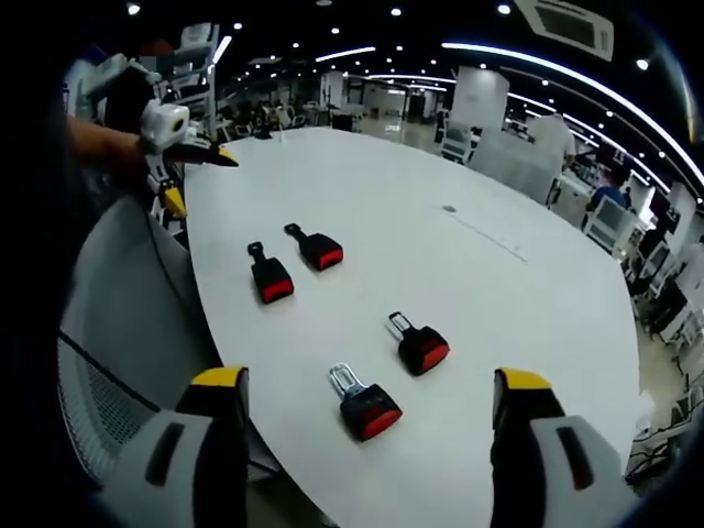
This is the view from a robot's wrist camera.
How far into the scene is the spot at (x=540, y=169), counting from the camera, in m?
0.802 m
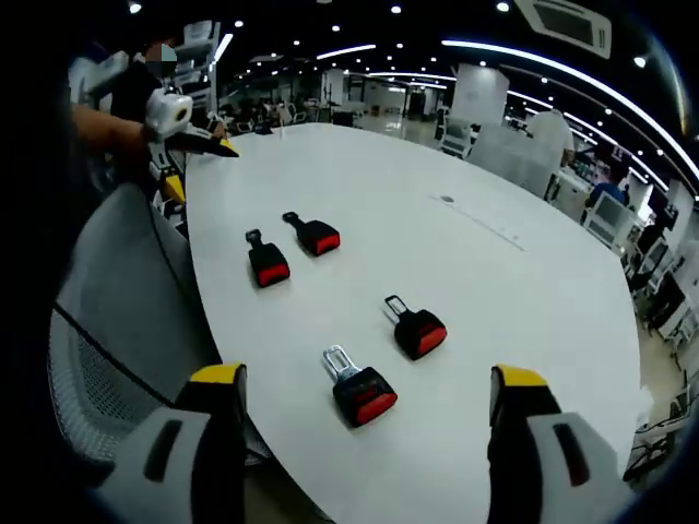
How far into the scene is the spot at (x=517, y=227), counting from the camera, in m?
0.519 m
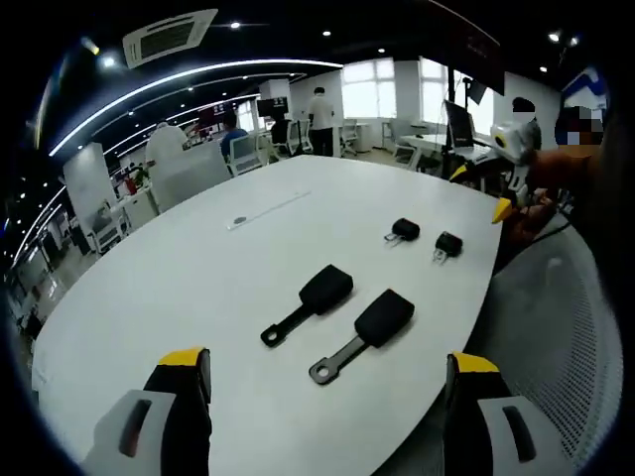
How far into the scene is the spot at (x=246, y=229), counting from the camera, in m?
0.513 m
